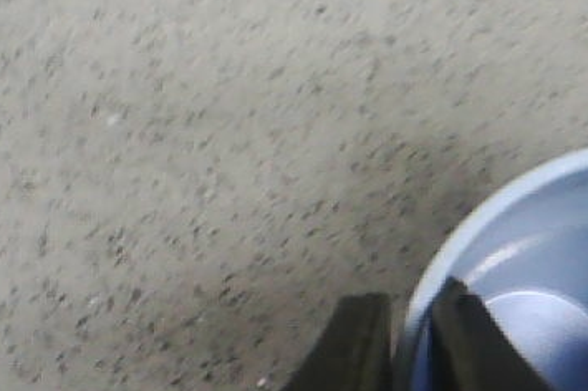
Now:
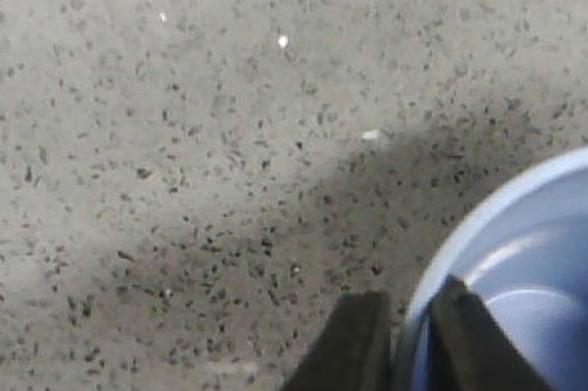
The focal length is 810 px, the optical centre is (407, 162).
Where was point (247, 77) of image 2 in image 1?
out of view
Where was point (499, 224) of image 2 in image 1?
moved
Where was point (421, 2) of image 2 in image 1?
out of view
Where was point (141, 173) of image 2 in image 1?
out of view
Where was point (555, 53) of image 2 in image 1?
out of view
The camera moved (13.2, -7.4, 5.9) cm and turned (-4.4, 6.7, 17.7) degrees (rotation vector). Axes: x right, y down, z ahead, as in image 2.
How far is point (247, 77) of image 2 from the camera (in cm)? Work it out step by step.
Match in image 1: out of view, so can't triangulate
Estimated depth ≈ 22.2 cm
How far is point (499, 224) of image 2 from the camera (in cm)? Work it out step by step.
Match in image 1: it moved, so can't triangulate
Estimated depth ≈ 15.1 cm
